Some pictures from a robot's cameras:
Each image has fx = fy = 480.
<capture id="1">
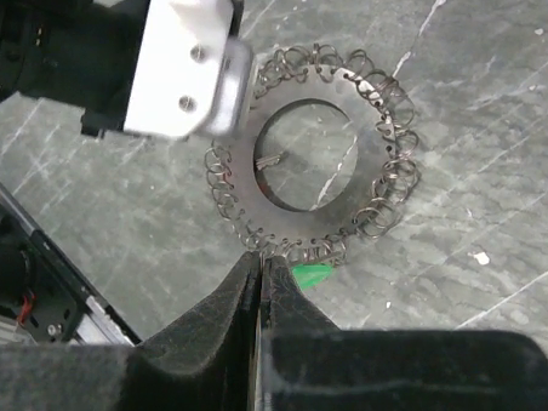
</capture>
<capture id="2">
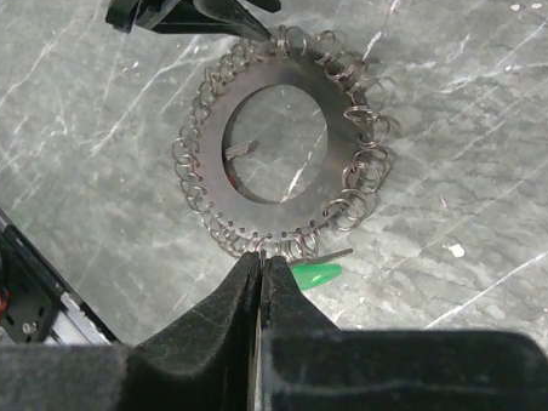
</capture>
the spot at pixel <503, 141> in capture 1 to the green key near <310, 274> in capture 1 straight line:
159 millimeters.
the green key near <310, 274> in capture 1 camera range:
351 millimeters.
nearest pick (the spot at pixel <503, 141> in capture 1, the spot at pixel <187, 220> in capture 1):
The spot at pixel <503, 141> in capture 1.
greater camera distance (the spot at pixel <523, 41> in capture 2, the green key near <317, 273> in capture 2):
The green key near <317, 273> in capture 2.
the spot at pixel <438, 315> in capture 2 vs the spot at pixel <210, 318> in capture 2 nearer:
The spot at pixel <210, 318> in capture 2.
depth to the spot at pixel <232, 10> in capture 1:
185 millimeters.
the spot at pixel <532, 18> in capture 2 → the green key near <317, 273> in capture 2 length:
202 millimeters.
